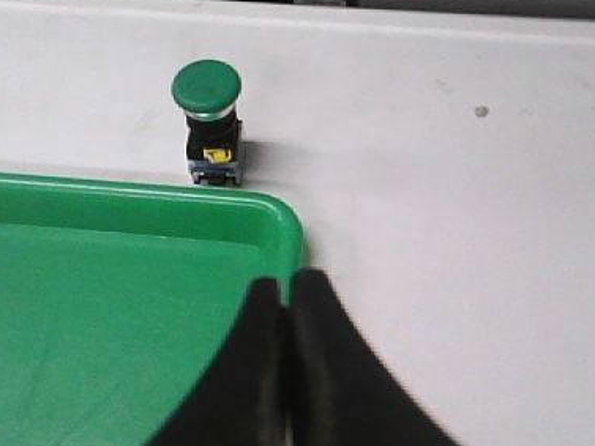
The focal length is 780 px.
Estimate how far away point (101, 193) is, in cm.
43.9
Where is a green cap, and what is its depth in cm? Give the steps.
Location: (207, 85)
Opposite edges: (178, 73), (234, 101)
Size in pixels = √((234 − 178)² + (101 − 73)²) = 63 px
Real size ≈ 3.6 cm
Distance = focal length × real size ÷ size in pixels = 780 × 3.6 ÷ 63 = 44.6 cm
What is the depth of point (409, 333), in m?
0.409
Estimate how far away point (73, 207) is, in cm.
44.6
